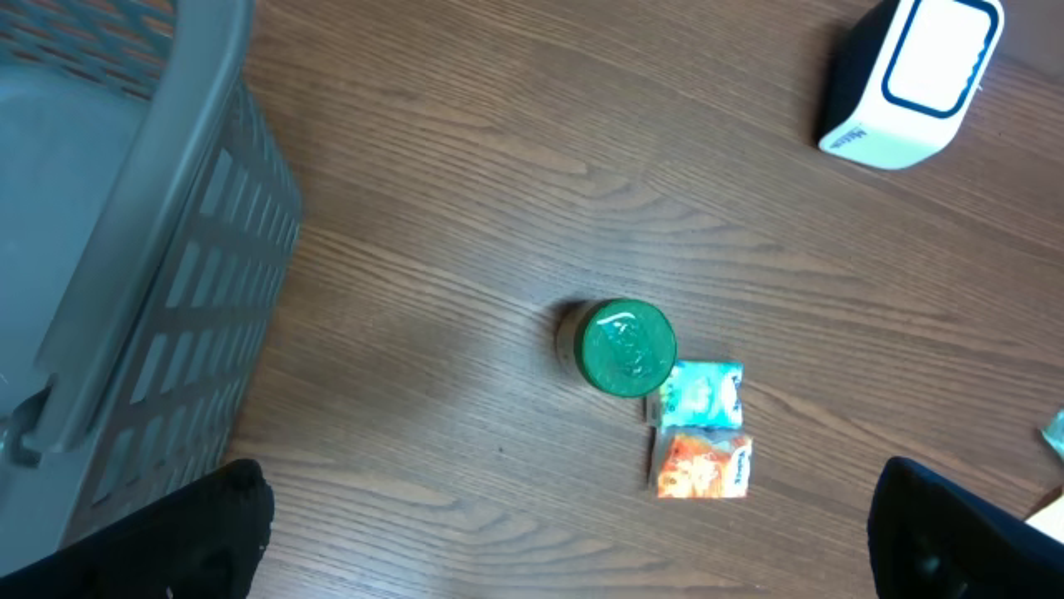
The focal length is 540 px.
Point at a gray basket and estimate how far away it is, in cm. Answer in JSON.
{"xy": [153, 213], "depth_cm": 13.3}
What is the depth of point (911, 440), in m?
0.48
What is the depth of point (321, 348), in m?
0.40
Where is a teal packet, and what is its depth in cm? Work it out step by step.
Position in the image: (695, 400)
Edge pixels: (693, 424), (695, 361)
Size in pixels = sqrt((695 - 693)**2 + (424 - 361)**2) = 63 px
Physical size ~ 4.8 cm
Depth = focal length * physical size / size in pixels = 540 * 4.8 / 63 = 41.1 cm
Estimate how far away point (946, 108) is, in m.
0.42
